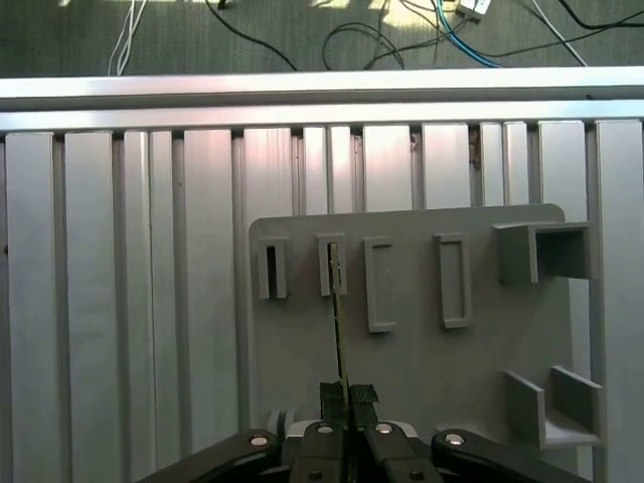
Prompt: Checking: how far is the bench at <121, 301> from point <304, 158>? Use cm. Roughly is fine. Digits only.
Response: 15

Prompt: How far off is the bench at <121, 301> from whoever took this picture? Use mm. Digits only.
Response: 264

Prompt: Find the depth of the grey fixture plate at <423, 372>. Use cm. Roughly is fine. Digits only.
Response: 26

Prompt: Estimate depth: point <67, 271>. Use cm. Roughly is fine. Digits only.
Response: 26

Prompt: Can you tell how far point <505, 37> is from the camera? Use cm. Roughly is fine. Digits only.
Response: 111

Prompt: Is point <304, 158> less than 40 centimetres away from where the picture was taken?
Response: Yes

